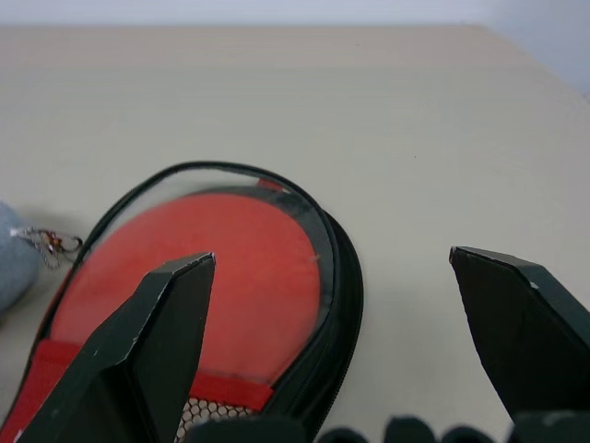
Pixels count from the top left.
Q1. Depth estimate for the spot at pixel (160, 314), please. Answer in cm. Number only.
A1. 6.8

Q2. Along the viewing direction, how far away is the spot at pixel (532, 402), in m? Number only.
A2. 0.071

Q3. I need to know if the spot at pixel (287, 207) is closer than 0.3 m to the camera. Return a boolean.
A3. True

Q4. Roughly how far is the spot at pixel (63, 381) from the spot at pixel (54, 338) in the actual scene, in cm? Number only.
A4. 12.5

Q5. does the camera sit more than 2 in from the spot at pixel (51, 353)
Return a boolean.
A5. True

